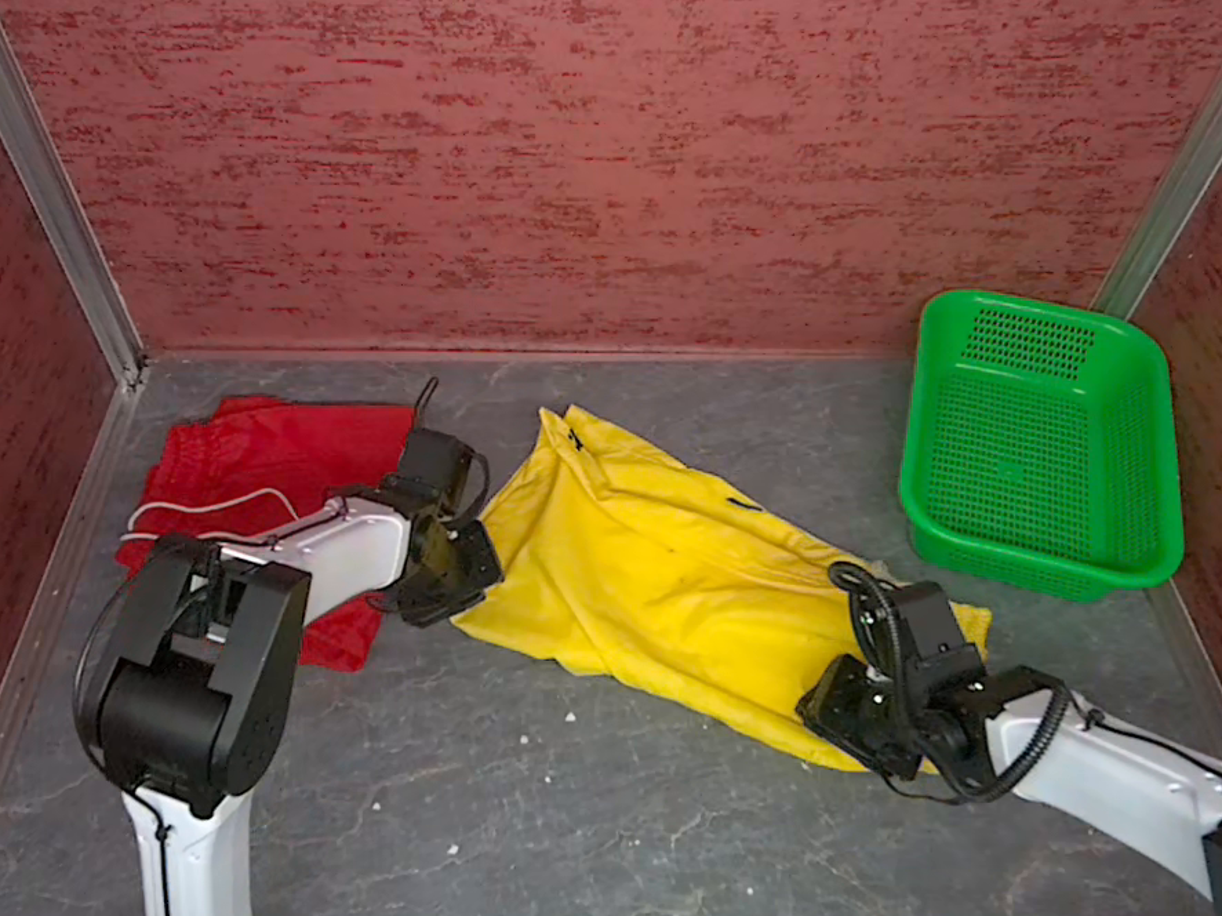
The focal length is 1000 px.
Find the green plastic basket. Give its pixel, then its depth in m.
(1042, 454), 1.137 m
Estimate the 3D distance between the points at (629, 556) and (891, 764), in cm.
32.7
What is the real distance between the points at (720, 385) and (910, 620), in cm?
53.7
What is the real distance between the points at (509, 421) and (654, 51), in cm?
44.1
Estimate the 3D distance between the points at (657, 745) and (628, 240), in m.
0.553
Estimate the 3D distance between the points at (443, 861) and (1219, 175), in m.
1.024
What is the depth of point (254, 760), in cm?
55.5
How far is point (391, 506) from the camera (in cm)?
74.9
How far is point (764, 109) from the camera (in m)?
1.009
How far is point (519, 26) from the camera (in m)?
0.935
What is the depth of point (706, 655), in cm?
97.1
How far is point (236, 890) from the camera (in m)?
0.628
